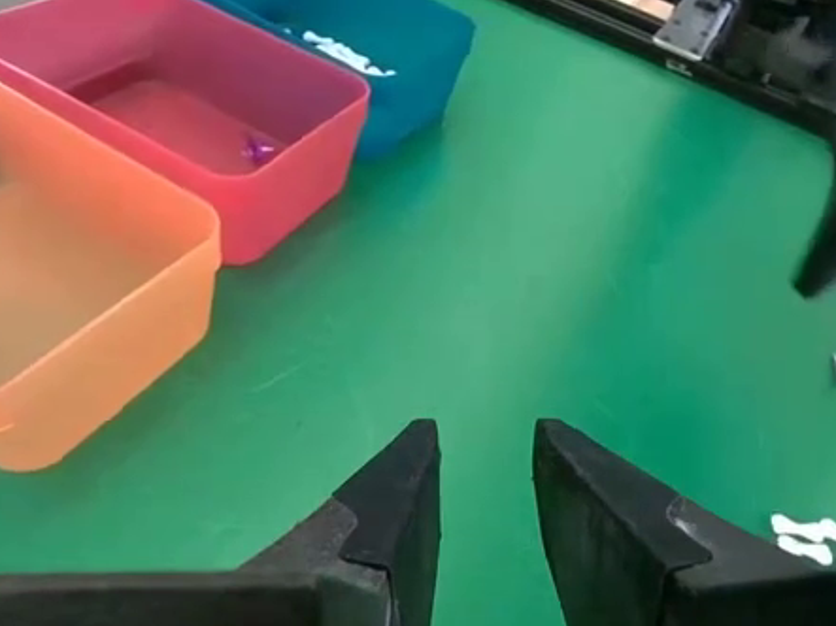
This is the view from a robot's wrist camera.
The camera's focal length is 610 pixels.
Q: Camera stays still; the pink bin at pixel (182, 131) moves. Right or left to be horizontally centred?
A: right
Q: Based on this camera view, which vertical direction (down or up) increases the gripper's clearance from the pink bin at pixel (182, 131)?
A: down
